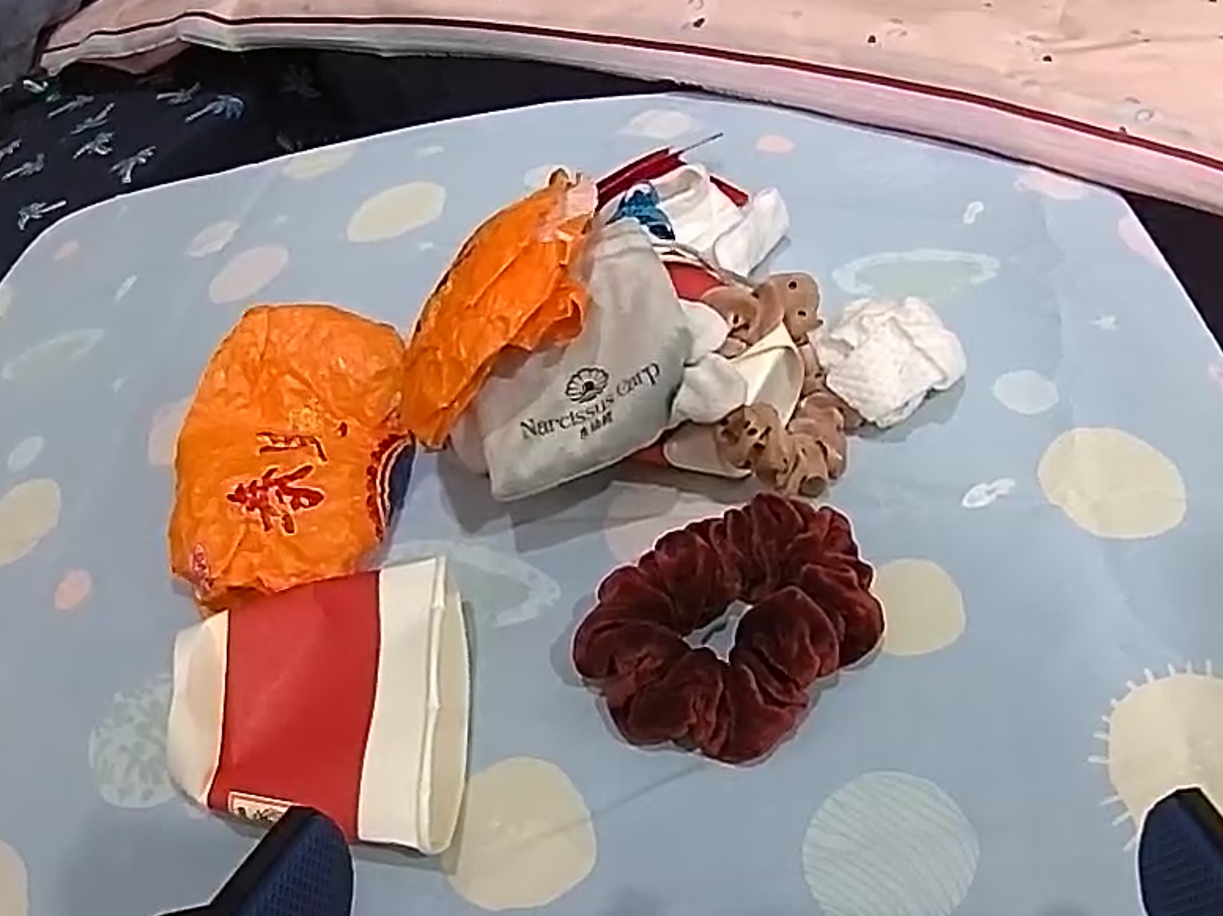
the dark red scrunchie grasp width	87 mm.
